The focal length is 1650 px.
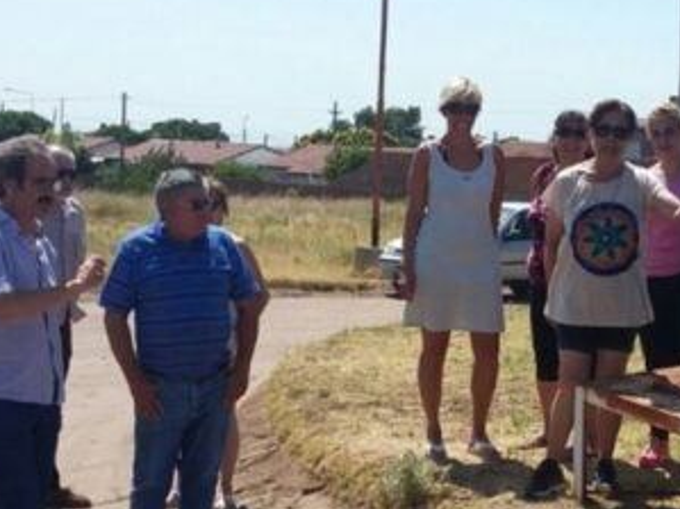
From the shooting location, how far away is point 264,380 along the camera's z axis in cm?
1143

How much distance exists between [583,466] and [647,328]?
0.89m

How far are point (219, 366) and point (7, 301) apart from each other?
1.05 metres

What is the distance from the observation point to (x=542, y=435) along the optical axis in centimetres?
801

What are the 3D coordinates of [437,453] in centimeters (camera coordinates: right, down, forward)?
(44, 90, 746)

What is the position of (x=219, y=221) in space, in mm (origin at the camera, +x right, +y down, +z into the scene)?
(-533, -145, 7485)

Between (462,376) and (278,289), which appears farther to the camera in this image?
(278,289)

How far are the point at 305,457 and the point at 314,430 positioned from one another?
31 centimetres

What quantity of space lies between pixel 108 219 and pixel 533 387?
94.8ft

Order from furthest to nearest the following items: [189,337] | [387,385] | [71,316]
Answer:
[387,385], [71,316], [189,337]

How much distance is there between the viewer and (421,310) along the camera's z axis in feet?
24.1

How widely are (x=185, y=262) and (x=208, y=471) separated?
2.86 ft

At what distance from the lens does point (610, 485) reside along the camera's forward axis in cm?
681

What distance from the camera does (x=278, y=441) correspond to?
9.01 meters

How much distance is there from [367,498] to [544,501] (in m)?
0.97

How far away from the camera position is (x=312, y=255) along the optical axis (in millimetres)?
26772

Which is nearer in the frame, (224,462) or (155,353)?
(155,353)

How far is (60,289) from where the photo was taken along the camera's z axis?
18.5 ft

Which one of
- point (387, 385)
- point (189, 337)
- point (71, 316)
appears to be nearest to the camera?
point (189, 337)

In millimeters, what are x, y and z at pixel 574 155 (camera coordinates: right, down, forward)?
(1044, -444, 7347)

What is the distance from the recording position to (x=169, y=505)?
26.1 ft

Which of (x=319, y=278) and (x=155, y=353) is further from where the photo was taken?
(x=319, y=278)

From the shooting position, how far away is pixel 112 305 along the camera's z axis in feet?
19.9
